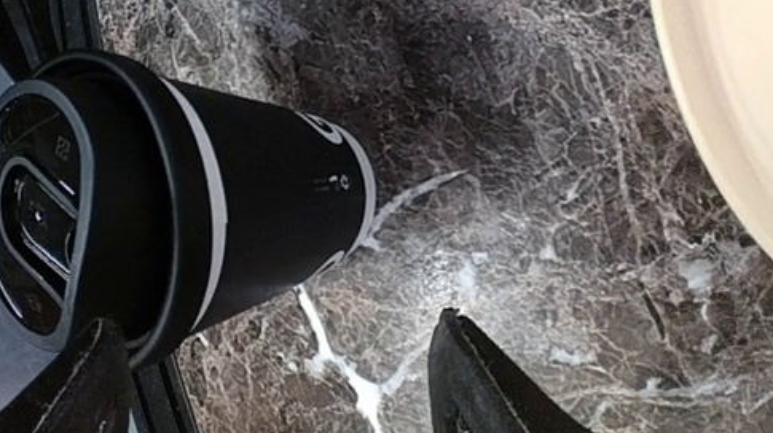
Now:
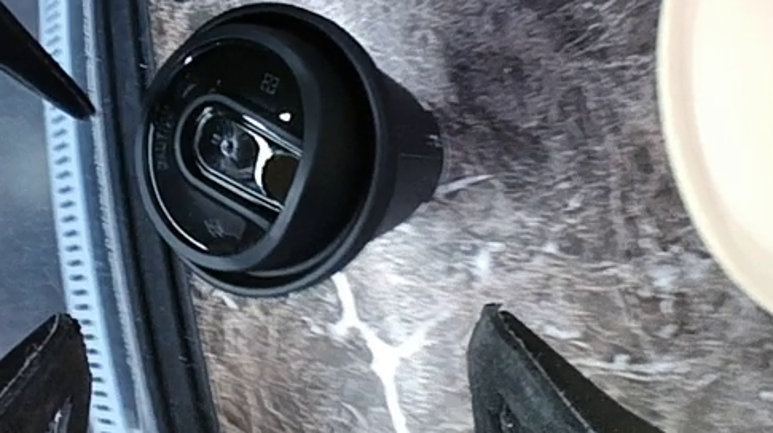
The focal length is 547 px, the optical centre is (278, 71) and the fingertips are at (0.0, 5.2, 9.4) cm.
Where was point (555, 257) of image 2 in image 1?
[555, 263]
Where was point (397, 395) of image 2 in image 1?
out of view
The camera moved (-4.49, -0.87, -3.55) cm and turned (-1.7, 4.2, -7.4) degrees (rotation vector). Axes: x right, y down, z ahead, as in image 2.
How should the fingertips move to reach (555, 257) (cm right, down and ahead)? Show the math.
In image 1: (555, 263)
Lens distortion: too large to triangulate
Depth: about 19.9 cm
Right of the camera: about 11.5 cm
Down from the camera: about 7.7 cm
From the fingertips = (right, down, depth) - fingertips = (11.5, 7.7, 19.9) - (0.0, 5.2, 9.4) = (11.5, 2.5, 10.5) cm
Between the fingers? no
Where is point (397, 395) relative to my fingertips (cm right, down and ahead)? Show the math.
In image 1: out of view, so can't triangulate
Depth: about 22.4 cm
Right of the camera: about 5.7 cm
Down from the camera: about 15.4 cm
From the fingertips = (right, down, depth) - fingertips = (5.7, 15.4, 22.4) - (0.0, 5.2, 9.4) = (5.7, 10.2, 13.0) cm
Between the fingers? no
